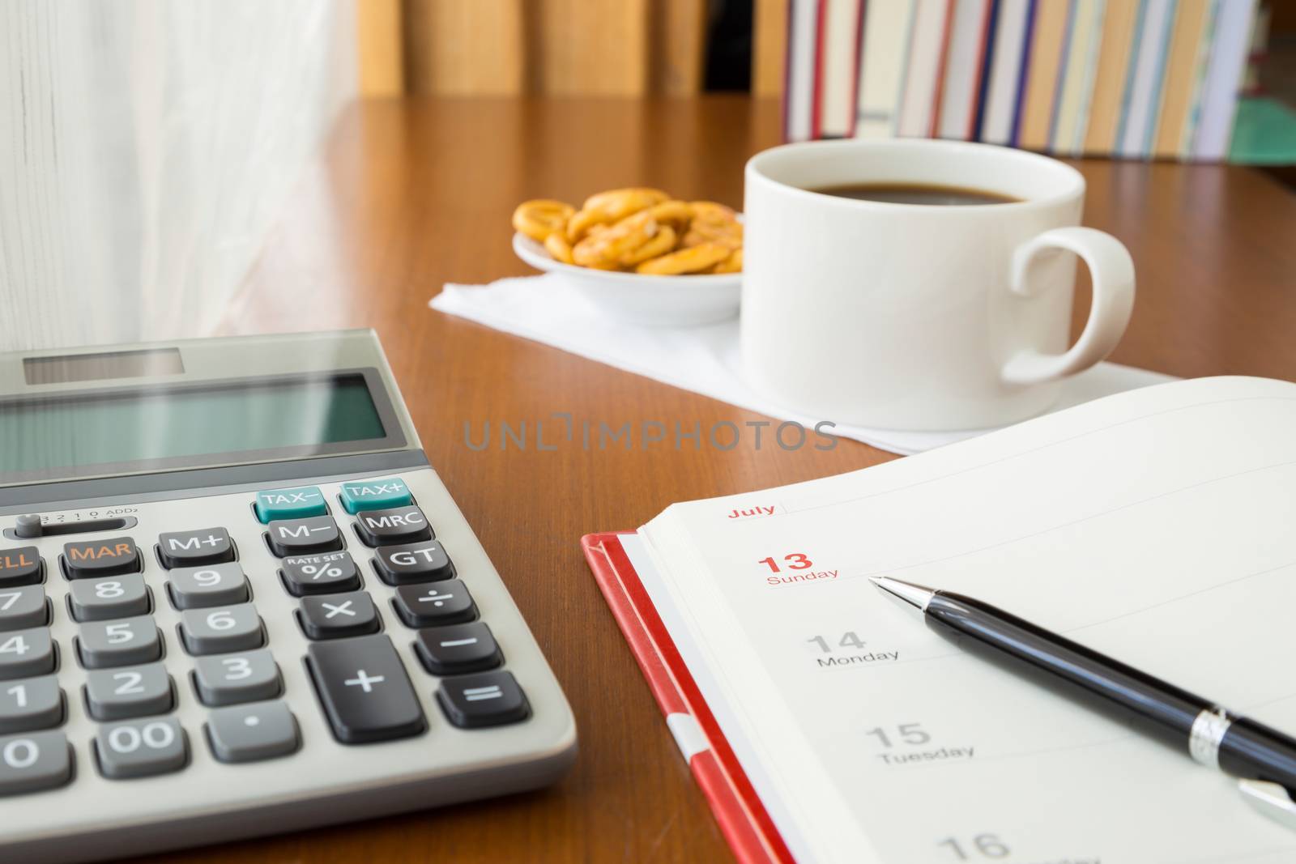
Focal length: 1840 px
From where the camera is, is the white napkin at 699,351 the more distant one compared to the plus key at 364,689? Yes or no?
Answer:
Yes.
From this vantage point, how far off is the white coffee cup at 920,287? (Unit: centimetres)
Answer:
43 cm.
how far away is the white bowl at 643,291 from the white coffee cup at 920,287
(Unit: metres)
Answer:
0.09 m.
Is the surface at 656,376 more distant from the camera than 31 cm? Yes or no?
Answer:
Yes.
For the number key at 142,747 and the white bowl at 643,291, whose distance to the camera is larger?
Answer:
The white bowl.
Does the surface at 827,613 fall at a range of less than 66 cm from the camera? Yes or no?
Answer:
Yes.
